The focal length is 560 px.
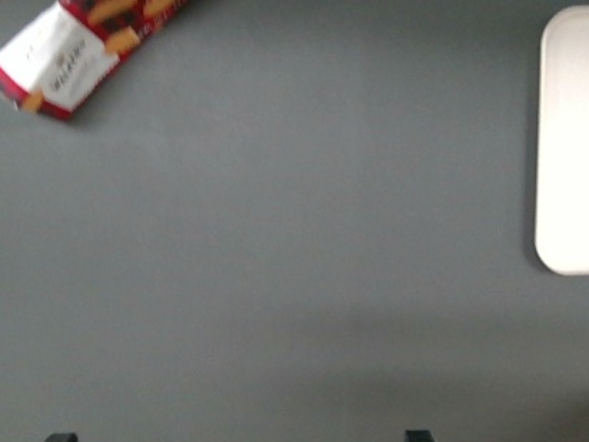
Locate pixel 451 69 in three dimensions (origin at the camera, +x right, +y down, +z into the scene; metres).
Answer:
(0.159, -0.154, 0.581)

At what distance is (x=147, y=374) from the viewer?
597mm

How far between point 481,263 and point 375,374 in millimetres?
165

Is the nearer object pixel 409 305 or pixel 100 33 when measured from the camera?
pixel 100 33

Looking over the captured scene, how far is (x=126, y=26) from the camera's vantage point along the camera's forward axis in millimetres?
534

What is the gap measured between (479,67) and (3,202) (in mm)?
516

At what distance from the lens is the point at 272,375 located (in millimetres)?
600

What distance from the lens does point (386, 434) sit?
60.7 centimetres

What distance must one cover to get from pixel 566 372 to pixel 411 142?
0.306 m

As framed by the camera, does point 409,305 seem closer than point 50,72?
No

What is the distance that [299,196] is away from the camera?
0.587 m

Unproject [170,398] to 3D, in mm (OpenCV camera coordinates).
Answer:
(-137, 197, 599)

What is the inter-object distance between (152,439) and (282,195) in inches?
12.20

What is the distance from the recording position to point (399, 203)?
590mm

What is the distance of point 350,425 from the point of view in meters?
0.605

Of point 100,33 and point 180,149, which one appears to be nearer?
point 100,33

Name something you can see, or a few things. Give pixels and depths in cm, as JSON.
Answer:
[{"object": "dark-red cardboard cookie box", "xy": [96, 32], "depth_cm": 51.1}]

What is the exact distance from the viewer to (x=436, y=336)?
60.0 cm
